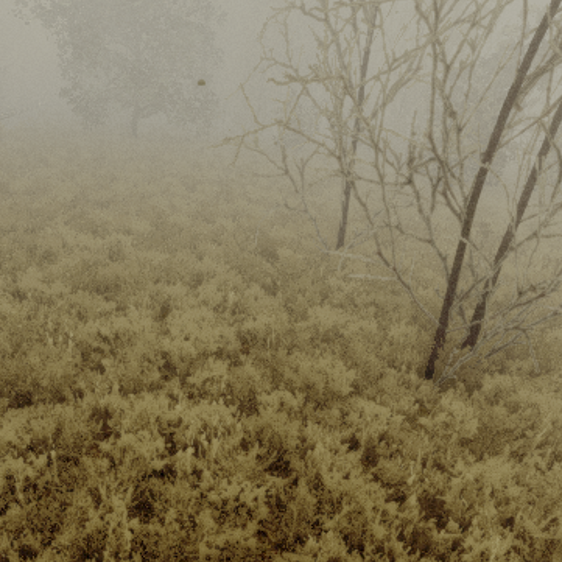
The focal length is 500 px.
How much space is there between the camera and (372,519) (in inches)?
141

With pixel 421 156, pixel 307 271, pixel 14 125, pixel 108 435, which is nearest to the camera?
pixel 108 435

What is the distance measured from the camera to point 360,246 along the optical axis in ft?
37.9

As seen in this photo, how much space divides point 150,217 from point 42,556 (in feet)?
32.2

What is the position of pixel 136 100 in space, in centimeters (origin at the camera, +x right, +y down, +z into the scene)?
(-890, -1062, 3149)

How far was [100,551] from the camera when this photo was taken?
317 centimetres

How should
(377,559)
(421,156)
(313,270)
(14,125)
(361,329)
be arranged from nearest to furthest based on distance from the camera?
(377,559), (361,329), (421,156), (313,270), (14,125)

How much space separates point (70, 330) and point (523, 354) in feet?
19.4

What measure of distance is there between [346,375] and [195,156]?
21872 mm

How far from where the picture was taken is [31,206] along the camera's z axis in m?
12.7

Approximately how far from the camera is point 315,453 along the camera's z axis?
452cm

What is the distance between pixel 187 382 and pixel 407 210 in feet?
39.2

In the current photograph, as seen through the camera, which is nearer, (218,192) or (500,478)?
(500,478)

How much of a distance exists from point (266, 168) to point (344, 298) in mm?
14107

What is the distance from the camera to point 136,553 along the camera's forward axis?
3.23 m

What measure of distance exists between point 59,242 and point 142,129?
104 ft

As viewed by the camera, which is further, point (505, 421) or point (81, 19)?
point (81, 19)

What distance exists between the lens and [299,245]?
11.0m

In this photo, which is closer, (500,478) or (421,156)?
(500,478)

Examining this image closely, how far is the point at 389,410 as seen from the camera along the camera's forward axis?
214 inches

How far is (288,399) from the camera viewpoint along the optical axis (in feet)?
16.8

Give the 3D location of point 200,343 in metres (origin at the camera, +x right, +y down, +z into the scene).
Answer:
(-1.01, 0.79, 6.03)
